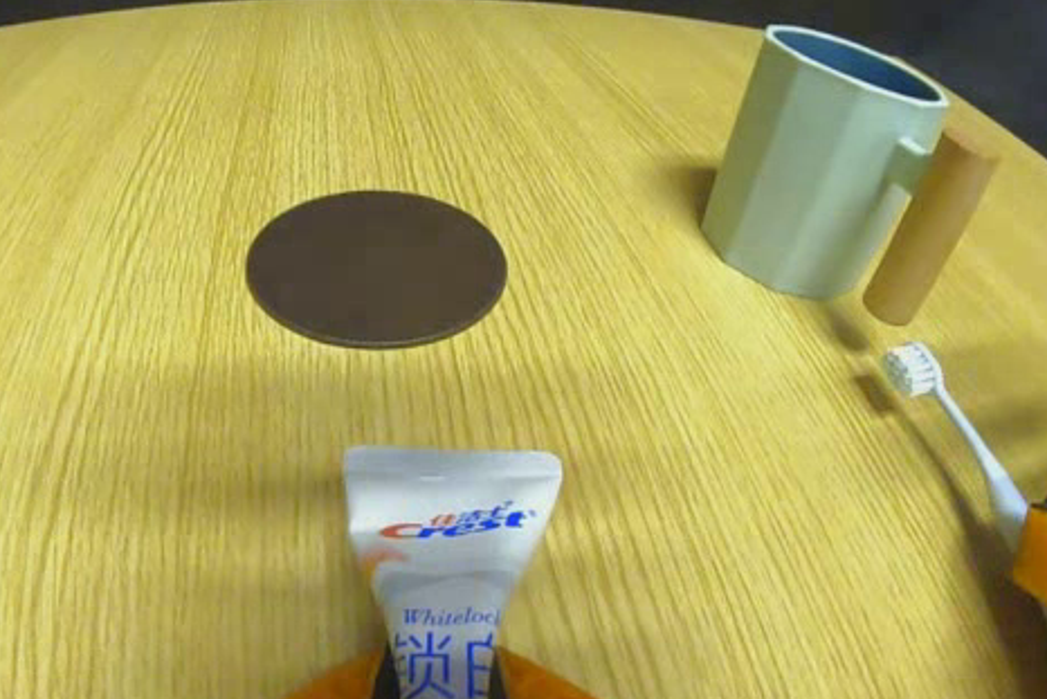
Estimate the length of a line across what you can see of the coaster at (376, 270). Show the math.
Physical size ~ 9.0 cm
Opposite edges: (246, 270), (506, 270)
Apparent size = 506 - 246 = 260 px
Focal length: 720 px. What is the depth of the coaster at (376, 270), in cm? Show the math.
Depth = focal length * physical size / apparent size = 720 * 9.0 / 260 = 24.9 cm
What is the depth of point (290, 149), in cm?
30.4
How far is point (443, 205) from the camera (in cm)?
27.5
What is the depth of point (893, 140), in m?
0.198
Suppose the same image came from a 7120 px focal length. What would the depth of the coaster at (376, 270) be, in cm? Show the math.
Depth = focal length * physical size / apparent size = 7120 * 9.0 / 260 = 246.5 cm
